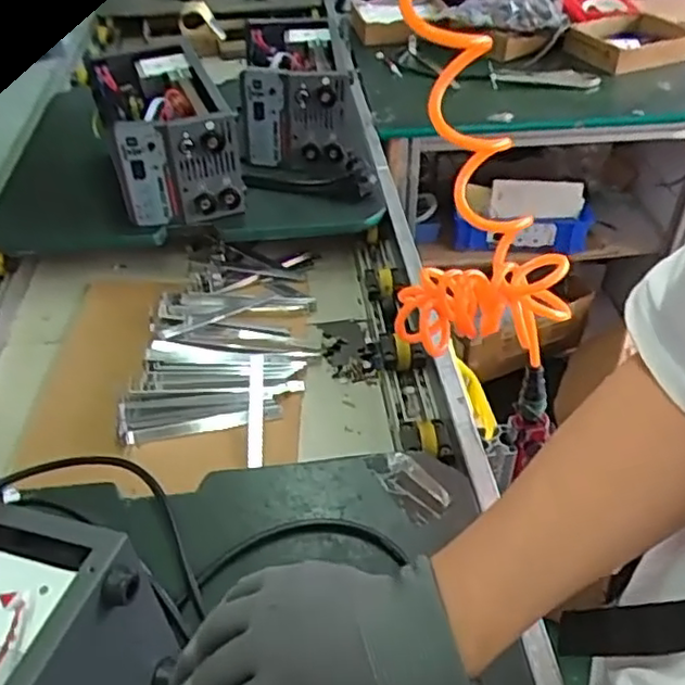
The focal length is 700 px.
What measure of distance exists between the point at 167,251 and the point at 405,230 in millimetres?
364

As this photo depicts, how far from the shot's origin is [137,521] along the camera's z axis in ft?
2.096

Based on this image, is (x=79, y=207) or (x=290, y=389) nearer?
(x=290, y=389)

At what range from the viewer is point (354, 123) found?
1126mm

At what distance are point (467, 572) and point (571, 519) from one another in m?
0.056

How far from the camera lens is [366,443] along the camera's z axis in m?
0.820

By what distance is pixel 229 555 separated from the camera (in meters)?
0.611

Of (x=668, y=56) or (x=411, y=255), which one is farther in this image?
(x=668, y=56)

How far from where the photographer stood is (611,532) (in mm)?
335

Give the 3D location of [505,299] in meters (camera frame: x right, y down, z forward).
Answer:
(0.135, -0.036, 0.583)

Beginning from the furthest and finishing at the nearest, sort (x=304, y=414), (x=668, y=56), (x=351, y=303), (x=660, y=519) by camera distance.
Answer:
(x=668, y=56) > (x=351, y=303) > (x=304, y=414) > (x=660, y=519)

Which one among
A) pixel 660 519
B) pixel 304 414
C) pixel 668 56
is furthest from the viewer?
pixel 668 56

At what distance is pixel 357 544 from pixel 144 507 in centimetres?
20.0

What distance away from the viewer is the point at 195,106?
961 mm

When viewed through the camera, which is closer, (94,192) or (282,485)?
(282,485)

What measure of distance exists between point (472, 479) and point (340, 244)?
18.87 inches

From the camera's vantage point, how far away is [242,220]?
3.300ft

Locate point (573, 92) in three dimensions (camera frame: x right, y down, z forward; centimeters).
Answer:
(47.9, -51.7, 145.2)

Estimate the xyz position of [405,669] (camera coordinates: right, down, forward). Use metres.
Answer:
(0.029, 0.150, 0.323)

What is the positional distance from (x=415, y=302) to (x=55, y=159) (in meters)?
0.693

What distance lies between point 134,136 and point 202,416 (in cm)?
37.7

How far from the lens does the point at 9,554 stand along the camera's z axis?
0.447 meters

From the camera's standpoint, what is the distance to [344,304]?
100.4cm
